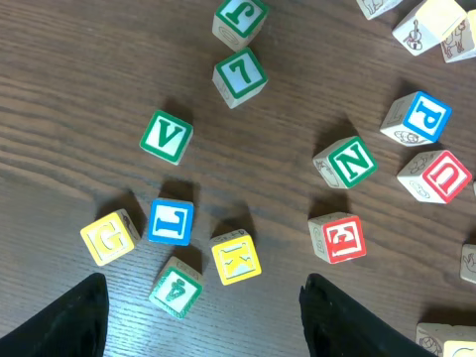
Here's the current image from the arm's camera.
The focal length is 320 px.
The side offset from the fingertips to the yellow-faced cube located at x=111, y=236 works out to 6 cm to the left.
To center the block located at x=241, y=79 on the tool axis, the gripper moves 3 cm to the right and 3 cm up.
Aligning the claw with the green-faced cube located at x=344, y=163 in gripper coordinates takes 11 cm to the right and 2 cm down.
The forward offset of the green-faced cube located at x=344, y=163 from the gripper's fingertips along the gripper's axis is 15 cm.
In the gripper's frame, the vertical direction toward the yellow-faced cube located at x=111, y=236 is down.
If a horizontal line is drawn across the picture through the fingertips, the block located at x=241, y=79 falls above it.
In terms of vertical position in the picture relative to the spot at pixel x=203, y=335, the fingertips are further up.
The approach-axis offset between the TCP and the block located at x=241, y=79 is 17 cm.
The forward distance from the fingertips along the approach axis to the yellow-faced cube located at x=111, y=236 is 12 cm.
